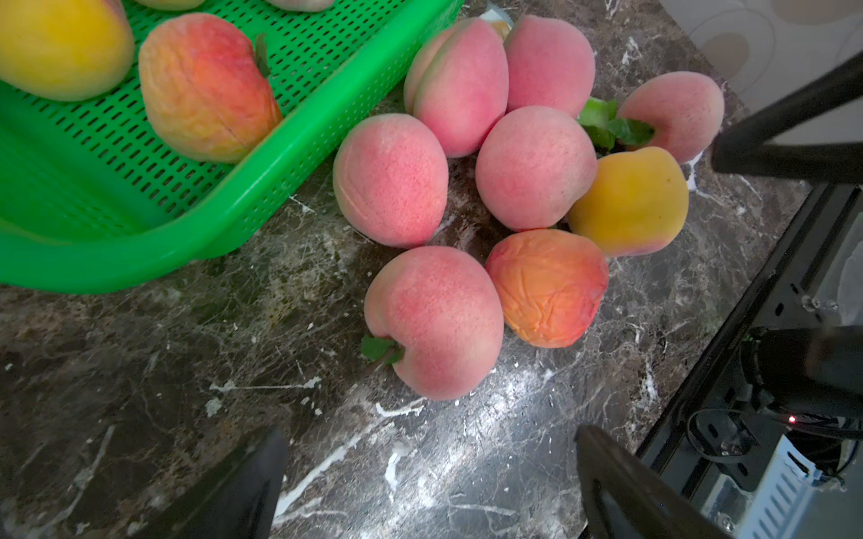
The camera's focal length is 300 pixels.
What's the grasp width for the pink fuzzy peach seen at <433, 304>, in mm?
59
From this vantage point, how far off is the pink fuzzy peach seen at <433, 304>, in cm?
14.8
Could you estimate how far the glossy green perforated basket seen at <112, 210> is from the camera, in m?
0.180
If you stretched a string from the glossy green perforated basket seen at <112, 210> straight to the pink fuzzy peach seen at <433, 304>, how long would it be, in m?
0.200
